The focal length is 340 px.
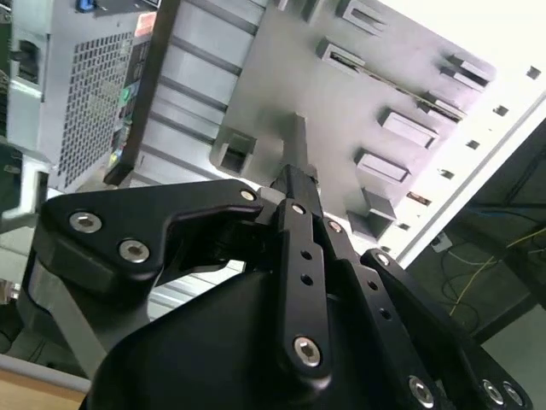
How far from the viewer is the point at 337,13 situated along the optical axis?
289 mm

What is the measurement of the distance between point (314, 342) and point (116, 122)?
11.50 inches

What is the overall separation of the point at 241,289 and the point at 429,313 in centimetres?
6.0

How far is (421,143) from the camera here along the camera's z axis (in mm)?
338

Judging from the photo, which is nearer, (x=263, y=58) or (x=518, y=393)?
(x=518, y=393)

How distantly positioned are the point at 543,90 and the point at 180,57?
13.84 inches

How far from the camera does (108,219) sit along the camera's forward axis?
0.256ft

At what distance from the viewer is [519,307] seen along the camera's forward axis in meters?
1.60

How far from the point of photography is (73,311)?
0.07 meters

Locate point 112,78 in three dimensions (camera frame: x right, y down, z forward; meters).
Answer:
(-0.119, -0.093, 0.251)

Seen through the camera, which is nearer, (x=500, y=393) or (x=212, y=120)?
(x=500, y=393)

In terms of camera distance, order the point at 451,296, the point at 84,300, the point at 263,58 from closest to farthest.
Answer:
the point at 84,300 → the point at 263,58 → the point at 451,296

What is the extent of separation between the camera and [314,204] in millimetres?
146

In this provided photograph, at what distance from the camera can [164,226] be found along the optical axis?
3.34 inches

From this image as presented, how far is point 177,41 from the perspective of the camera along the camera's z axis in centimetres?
31.2

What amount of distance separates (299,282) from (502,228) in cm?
155.5

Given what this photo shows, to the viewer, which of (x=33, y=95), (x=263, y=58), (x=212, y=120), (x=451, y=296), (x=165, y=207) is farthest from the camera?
(x=451, y=296)

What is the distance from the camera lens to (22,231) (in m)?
0.23

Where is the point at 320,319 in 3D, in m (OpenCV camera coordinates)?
(0.011, 0.026, 0.075)

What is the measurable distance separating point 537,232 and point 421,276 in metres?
0.48

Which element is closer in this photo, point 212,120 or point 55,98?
point 55,98

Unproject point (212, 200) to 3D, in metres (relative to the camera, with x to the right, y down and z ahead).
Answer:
(-0.018, -0.001, 0.106)

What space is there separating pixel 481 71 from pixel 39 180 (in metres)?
0.35
